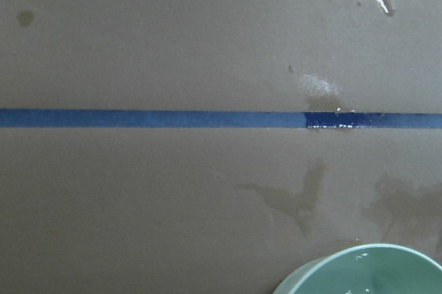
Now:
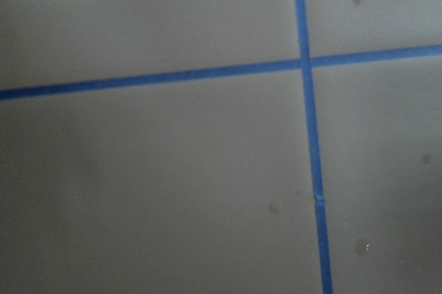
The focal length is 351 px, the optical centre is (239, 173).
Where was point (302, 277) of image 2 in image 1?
out of view
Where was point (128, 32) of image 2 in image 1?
out of view
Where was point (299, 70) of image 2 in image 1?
out of view
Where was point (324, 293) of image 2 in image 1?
out of view
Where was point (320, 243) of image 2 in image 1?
out of view
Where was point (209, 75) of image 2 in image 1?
out of view
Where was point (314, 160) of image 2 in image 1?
out of view
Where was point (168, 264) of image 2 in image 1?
out of view
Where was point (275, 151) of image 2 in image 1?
out of view
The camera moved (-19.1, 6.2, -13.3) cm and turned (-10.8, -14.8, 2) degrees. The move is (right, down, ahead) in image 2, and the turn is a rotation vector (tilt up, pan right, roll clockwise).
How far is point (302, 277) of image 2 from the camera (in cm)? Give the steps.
In image 1: out of view, so can't triangulate
Depth ≈ 34.1 cm
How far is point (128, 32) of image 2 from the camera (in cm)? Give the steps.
In image 1: out of view, so can't triangulate
Depth ≈ 33.0 cm
